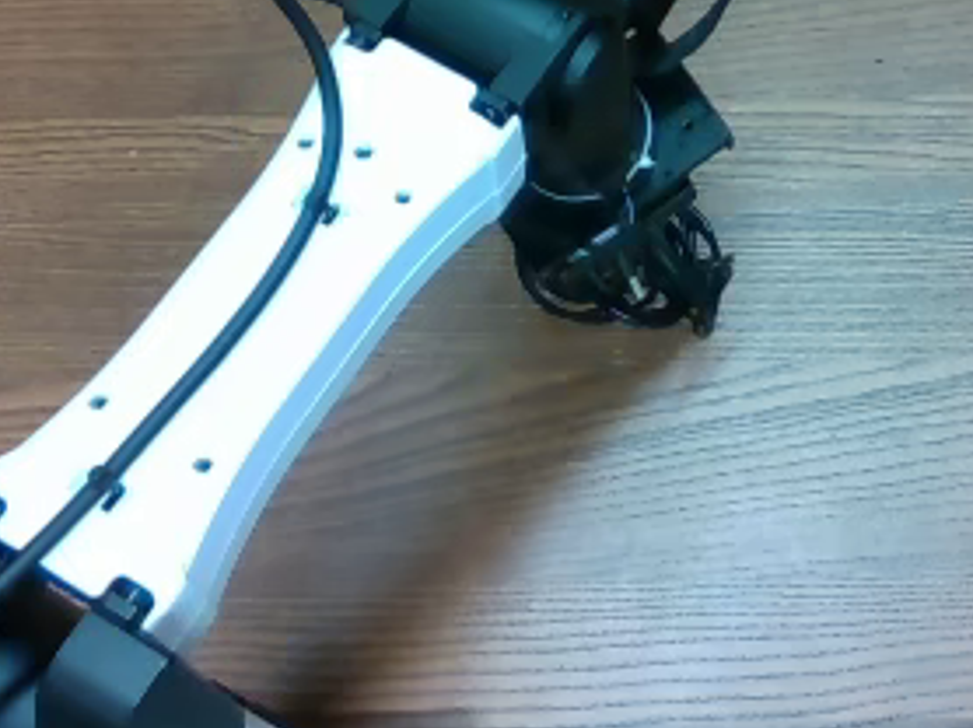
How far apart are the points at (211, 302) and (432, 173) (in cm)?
7.1
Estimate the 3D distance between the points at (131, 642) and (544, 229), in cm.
29.2
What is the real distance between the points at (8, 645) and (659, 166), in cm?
30.6
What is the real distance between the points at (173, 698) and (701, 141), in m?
0.323
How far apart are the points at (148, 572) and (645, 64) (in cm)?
32.7
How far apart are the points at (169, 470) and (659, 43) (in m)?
0.314
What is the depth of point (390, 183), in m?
0.463
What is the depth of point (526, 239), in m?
0.662
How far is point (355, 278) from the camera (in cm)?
45.0
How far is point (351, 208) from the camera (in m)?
0.457
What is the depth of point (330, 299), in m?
0.446
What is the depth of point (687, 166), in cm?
65.7
